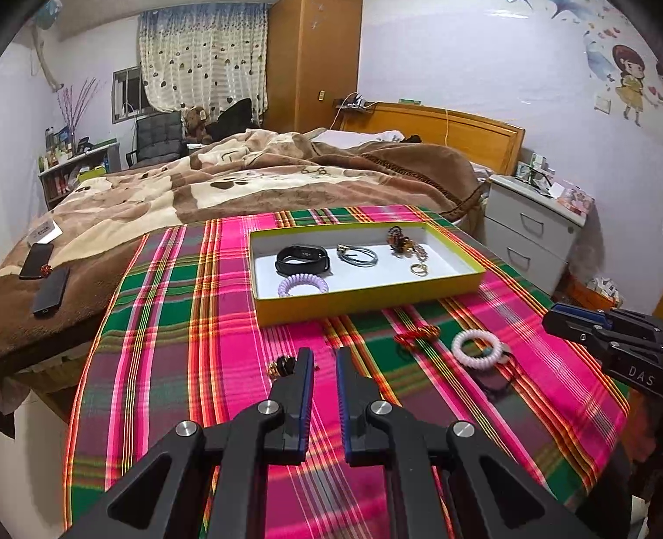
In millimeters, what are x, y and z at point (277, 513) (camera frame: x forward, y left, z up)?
(109, 32, -146)

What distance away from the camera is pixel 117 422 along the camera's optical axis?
13.3 cm

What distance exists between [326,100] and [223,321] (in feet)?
7.122

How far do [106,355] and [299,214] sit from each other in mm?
396

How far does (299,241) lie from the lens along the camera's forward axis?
37.4 cm

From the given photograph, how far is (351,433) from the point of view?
66mm

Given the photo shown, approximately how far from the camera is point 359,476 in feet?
0.442

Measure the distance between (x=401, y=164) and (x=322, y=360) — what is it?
3.298 feet

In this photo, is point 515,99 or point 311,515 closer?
point 311,515

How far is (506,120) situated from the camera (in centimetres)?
103.2

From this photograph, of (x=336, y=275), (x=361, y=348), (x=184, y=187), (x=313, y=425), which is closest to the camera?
(x=313, y=425)

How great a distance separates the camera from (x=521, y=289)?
0.337 metres

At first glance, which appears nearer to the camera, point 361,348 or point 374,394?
point 374,394

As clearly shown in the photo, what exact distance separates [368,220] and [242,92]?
253.6 centimetres

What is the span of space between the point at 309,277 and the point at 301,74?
6.732 ft

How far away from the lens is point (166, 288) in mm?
281

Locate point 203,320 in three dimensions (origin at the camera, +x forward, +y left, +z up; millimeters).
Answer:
(246, 130, -50)

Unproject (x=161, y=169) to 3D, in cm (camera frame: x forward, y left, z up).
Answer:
(104.8, 82.2, 50.0)

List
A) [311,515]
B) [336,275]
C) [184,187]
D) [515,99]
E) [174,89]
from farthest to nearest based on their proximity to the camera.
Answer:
[174,89] → [515,99] → [184,187] → [336,275] → [311,515]

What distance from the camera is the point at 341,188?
2.745 ft

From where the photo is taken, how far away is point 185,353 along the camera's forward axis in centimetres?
20.7

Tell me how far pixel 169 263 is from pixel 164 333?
14.3cm

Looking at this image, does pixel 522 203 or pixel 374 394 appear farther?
pixel 522 203
